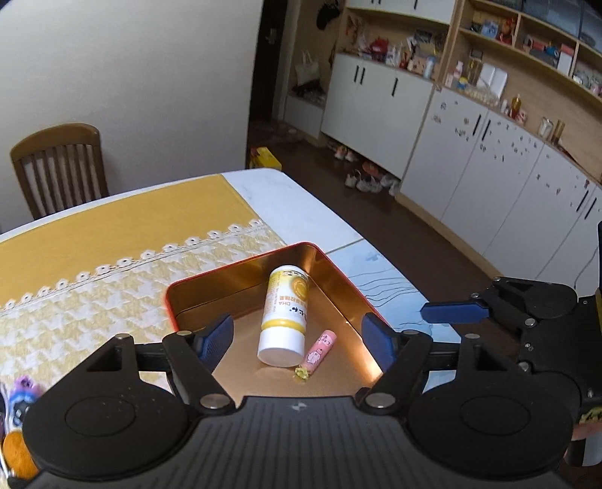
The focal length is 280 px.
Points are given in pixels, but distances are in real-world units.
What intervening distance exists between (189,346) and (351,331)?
0.831 ft

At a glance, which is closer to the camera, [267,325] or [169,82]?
[267,325]

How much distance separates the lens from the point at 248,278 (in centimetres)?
31.8

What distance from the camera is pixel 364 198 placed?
2018mm

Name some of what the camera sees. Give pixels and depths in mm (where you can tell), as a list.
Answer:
- yellow lace-edged cloth [112,225]
- small pink tube [320,347]: 272 mm

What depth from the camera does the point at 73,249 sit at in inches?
12.94

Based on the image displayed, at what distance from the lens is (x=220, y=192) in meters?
0.486

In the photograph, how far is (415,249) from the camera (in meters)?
1.671

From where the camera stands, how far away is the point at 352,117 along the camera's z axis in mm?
2129

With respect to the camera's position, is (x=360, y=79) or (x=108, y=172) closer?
(x=108, y=172)

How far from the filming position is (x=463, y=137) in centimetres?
144.6

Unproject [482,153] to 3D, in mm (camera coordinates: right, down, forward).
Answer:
(1126, -597, 1379)

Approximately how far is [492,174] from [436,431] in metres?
1.822

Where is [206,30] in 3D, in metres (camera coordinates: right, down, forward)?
(-0.355, -0.852, 0.796)

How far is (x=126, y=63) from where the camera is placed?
706 millimetres

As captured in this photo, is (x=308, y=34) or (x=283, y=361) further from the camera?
(x=308, y=34)

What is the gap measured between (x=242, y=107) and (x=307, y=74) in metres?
1.877

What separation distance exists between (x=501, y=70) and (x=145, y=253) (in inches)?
86.08
